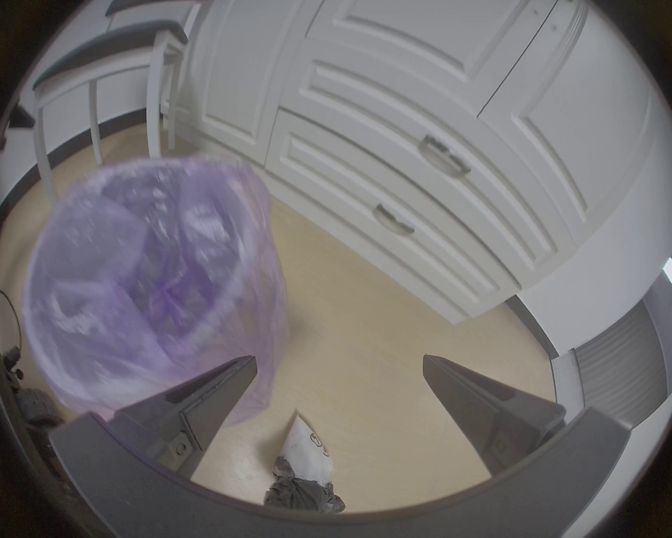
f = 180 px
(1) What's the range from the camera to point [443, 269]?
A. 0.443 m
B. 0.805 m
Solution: A
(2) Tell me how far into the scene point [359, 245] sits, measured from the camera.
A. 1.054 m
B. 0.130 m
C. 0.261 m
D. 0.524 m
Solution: D
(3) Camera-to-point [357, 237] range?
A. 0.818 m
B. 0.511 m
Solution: B
